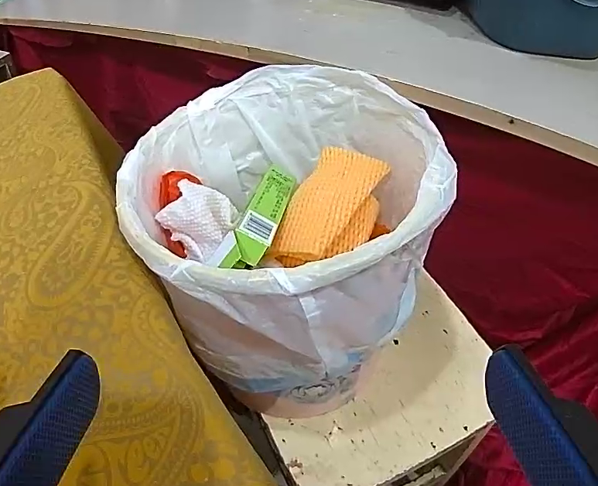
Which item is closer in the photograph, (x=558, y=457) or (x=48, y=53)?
(x=558, y=457)

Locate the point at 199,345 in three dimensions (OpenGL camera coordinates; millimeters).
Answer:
(-75, -78, -352)

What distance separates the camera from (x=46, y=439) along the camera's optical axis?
3.20 inches

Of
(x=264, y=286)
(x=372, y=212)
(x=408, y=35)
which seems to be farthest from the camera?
(x=408, y=35)

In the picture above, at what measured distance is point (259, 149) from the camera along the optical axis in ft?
1.558

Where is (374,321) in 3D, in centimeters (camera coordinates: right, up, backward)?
(5.4, -5.7, -34.0)

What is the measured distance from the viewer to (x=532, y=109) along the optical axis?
37.3 centimetres

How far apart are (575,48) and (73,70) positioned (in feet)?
2.763

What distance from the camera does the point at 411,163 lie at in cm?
39.2

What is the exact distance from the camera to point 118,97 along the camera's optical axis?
81.2cm

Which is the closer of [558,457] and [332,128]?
[558,457]

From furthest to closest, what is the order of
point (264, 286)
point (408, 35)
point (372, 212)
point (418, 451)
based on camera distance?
point (408, 35) > point (418, 451) > point (372, 212) > point (264, 286)

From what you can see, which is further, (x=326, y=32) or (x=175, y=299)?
(x=326, y=32)

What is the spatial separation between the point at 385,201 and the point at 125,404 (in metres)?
0.301

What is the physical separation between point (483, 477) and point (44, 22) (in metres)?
1.068

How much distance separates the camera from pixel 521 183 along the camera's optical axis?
1.671 feet

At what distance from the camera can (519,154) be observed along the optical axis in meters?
0.484

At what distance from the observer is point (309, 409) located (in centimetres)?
46.0

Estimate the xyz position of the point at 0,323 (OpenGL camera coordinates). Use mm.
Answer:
(-201, -57, -276)

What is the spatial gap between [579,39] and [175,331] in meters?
0.492

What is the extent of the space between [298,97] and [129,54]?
44.7 cm

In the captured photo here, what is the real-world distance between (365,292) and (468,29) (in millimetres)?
380

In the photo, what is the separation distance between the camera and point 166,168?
0.409 m
